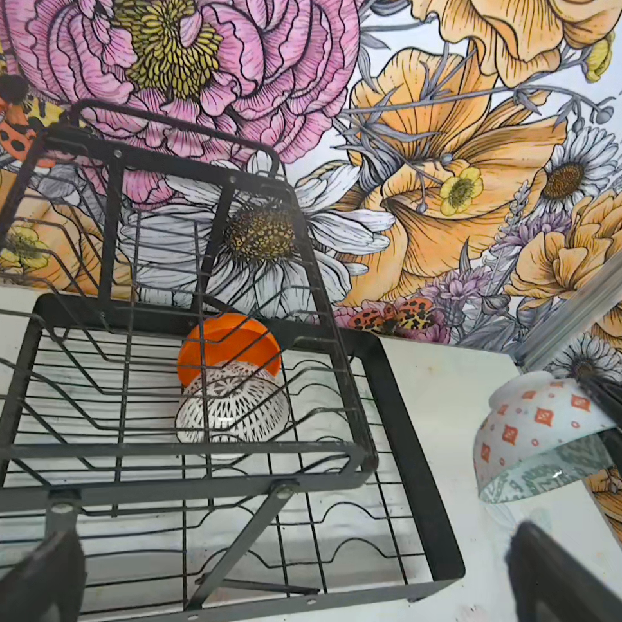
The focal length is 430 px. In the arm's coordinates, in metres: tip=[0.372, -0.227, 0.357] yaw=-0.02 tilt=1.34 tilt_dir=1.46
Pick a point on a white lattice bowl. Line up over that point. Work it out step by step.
White lattice bowl: at (232, 411)
Spot straight below the gripper: below the image
Error right in the image ≈ 0.031 m
Error up in the image ≈ 0.210 m
Image right, in the arm's axes = (cos(yaw), sin(yaw)) = (cos(-0.02), sin(-0.02)) = (1.000, -0.020)
Image up, in the arm's axes = (-sin(yaw), cos(yaw)) = (0.020, 1.000)
Move = error right * image right + error up * image up = 0.031 * (1.000, -0.020) + 0.210 * (0.020, 1.000) = (0.035, 0.209) m
Goal = tip + move = (0.372, -0.227) + (0.035, 0.209) = (0.407, -0.018) m
Distance to move = sqrt(0.035^2 + 0.209^2) = 0.212 m
Already lined up (within 0.02 m)? 0.212 >= 0.02, so no
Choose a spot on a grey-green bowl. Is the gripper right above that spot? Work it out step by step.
Grey-green bowl: at (538, 442)
Spot straight below the gripper: below the image
Error right in the image ≈ 0.181 m
Error up in the image ≈ 0.107 m
Image right, in the arm's axes = (cos(yaw), sin(yaw)) = (cos(-0.02), sin(-0.02)) = (1.000, -0.020)
Image up, in the arm's axes = (-sin(yaw), cos(yaw)) = (0.020, 1.000)
Move = error right * image right + error up * image up = 0.181 * (1.000, -0.020) + 0.107 * (0.020, 1.000) = (0.183, 0.103) m
Goal = tip + move = (0.372, -0.227) + (0.183, 0.103) = (0.555, -0.124) m
Distance to move = sqrt(0.183^2 + 0.103^2) = 0.210 m
Lined up (within 0.02 m)? 0.210 >= 0.02, so no
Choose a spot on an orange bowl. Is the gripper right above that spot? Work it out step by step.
Orange bowl: at (228, 348)
Spot straight below the gripper: below the image
Error right in the image ≈ 0.018 m
Error up in the image ≈ 0.280 m
Image right, in the arm's axes = (cos(yaw), sin(yaw)) = (cos(-0.02), sin(-0.02)) = (1.000, -0.020)
Image up, in the arm's axes = (-sin(yaw), cos(yaw)) = (0.020, 1.000)
Move = error right * image right + error up * image up = 0.018 * (1.000, -0.020) + 0.280 * (0.020, 1.000) = (0.024, 0.280) m
Goal = tip + move = (0.372, -0.227) + (0.024, 0.280) = (0.396, 0.053) m
Distance to move = sqrt(0.024^2 + 0.280^2) = 0.281 m
Lined up (within 0.02 m)? 0.281 >= 0.02, so no
